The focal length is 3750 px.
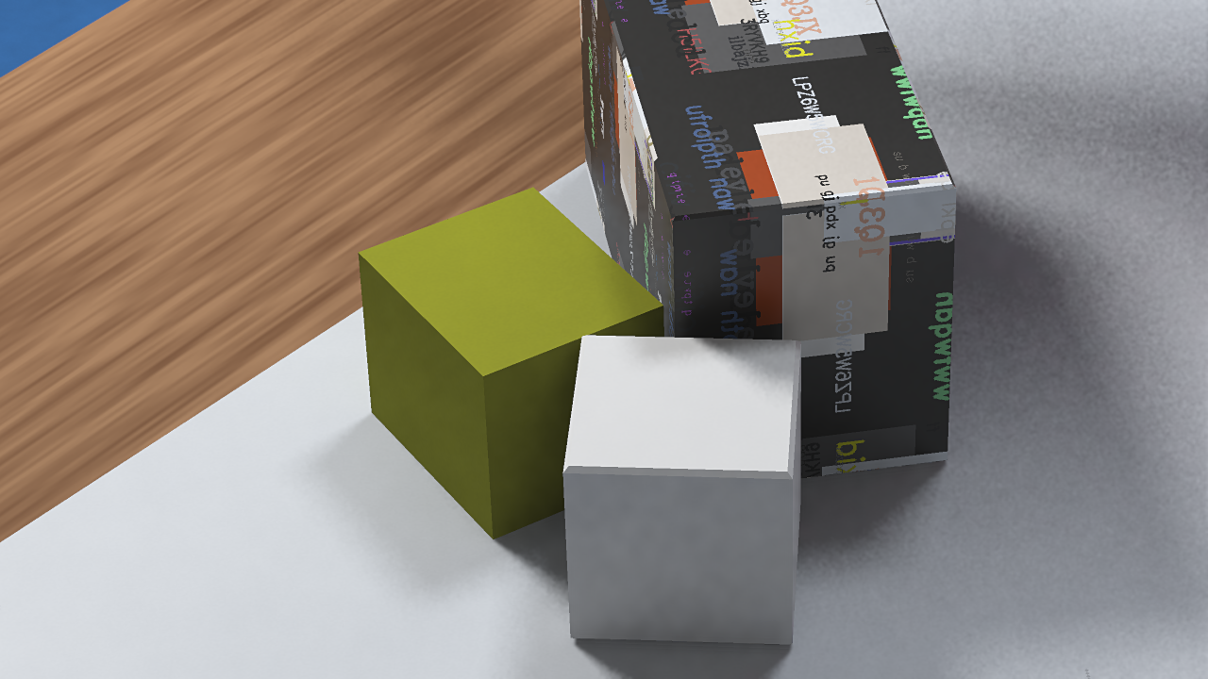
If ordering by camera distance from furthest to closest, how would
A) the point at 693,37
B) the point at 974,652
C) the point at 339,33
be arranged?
the point at 339,33
the point at 693,37
the point at 974,652

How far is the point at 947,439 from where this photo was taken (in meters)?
0.86

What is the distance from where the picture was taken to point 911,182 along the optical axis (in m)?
0.82

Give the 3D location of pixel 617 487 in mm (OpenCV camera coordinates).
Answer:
(3, 31, 787)

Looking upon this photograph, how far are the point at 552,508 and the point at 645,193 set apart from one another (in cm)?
7.4

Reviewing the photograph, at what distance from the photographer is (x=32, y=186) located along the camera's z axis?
0.97m

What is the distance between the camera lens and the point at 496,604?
825mm

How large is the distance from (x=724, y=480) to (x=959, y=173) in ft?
0.64

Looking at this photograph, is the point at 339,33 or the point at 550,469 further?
the point at 339,33

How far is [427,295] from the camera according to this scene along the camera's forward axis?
840mm

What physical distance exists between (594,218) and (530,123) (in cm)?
5.1

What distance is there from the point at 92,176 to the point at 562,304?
7.25 inches

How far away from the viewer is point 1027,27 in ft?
3.31

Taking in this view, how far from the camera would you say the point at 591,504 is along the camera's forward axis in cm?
79.0

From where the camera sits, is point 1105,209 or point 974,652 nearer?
point 974,652

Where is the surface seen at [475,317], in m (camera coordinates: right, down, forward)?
(-0.029, -0.005, 0.832)

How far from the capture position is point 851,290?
0.83 m
